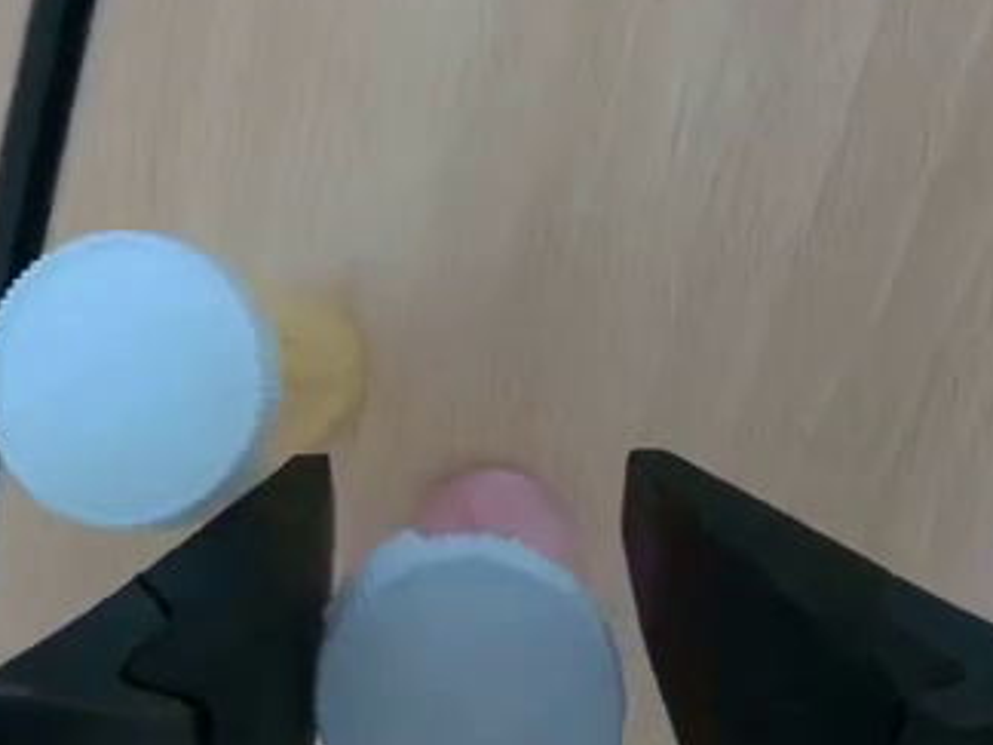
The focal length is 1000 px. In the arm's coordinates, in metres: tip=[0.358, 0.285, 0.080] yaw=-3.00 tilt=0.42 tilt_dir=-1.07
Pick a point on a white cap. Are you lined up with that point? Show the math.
White cap: at (127, 347)
Going straight down, the gripper lands at: (477, 499)
Error right in the image ≈ -0.028 m
Error up in the image ≈ 0.016 m
Image right, in the arm's axes = (cos(yaw), sin(yaw)) = (cos(-3.00), sin(-3.00)) = (-0.990, -0.141)
Image up, in the arm's axes = (-sin(yaw), cos(yaw)) = (0.141, -0.990)
Move = error right × image right + error up × image up = -0.028 × (-0.990, -0.141) + 0.016 × (0.141, -0.990) = (0.030, -0.012) m
New position = tip + move = (0.358, 0.285) + (0.030, -0.012) = (0.388, 0.273) m
Distance to move = √(0.030² + (-0.012)²) = 0.032 m
Lined up (within 0.02 m)? 0.032 ≥ 0.02, so no
